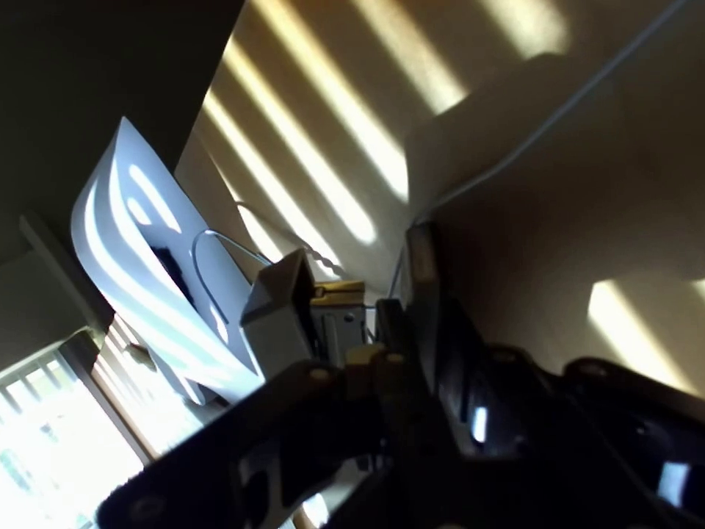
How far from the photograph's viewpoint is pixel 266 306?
166 millimetres

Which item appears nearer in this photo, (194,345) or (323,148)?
(323,148)

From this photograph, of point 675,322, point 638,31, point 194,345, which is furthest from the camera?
point 194,345

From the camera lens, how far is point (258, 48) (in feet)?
0.622

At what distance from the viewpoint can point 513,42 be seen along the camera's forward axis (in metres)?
0.134

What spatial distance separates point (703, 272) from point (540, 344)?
5.3 centimetres

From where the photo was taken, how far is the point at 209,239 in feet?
0.889

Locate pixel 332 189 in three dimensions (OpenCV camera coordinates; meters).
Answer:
(-0.008, -0.028, 0.200)

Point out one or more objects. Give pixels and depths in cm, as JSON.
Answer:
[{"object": "stapler", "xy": [342, 331], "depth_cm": 17.7}]

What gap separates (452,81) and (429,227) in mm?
45

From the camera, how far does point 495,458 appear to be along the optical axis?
0.097 meters

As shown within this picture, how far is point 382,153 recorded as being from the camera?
17.7 centimetres

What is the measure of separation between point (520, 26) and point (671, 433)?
0.095 metres

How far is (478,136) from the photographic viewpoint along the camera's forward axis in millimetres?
152

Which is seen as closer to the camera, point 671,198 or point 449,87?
point 671,198

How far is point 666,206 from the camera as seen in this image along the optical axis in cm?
13.1

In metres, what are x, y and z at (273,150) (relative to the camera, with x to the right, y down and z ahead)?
(-0.031, -0.045, 0.211)

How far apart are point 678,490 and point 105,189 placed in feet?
0.850
